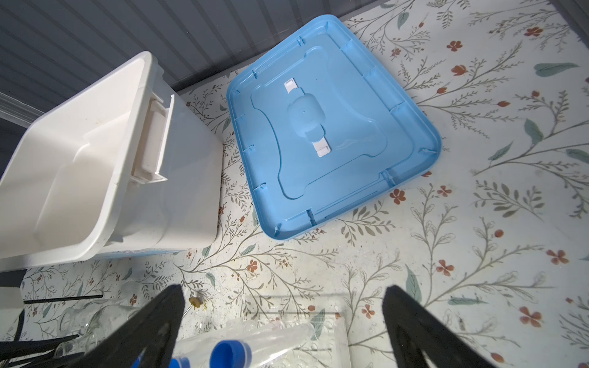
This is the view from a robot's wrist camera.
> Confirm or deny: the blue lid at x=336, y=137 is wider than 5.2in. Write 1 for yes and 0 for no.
1
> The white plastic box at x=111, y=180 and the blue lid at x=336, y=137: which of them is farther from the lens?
The blue lid.
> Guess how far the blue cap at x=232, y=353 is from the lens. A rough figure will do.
Approximately 11cm.
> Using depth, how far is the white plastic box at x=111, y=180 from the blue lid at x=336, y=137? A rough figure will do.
Approximately 26cm.
